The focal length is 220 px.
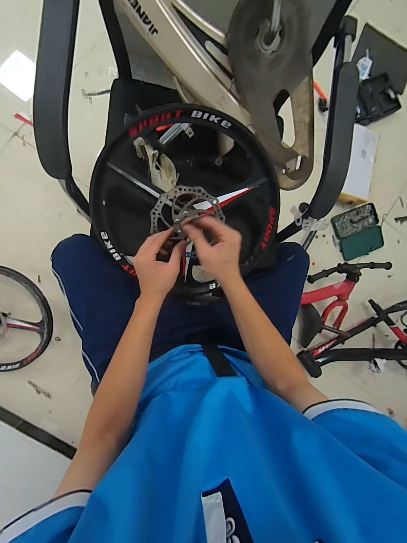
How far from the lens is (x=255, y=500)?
206 millimetres

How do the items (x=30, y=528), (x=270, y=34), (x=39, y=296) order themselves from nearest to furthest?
(x=30, y=528), (x=270, y=34), (x=39, y=296)

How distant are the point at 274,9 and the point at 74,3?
0.31 metres

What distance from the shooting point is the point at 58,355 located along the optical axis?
36.46 inches

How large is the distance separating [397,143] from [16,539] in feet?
6.21

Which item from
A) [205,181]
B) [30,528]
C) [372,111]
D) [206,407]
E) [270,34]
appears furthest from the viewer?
[372,111]

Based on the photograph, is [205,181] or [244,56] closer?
[244,56]

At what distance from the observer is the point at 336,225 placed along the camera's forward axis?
113.4 centimetres

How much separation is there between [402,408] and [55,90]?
1872 millimetres

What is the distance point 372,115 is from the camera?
1.16 m

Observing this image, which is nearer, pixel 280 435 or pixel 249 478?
pixel 249 478

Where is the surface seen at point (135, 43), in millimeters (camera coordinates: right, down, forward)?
(-148, -502, 488)

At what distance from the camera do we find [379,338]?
123.0cm

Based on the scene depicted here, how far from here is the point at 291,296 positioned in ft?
1.97

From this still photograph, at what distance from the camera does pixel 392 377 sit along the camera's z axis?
4.092ft

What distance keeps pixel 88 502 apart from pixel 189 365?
253 millimetres

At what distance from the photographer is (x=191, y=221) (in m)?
0.36

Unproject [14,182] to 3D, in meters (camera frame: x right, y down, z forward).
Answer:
(-0.733, -0.345, 0.859)

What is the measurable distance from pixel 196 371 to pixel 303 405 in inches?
7.85

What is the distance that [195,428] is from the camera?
284mm

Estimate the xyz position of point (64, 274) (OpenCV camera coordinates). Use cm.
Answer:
(-30.8, 0.6, 49.2)

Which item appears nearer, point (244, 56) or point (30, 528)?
point (30, 528)

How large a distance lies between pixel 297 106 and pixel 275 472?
0.60 m
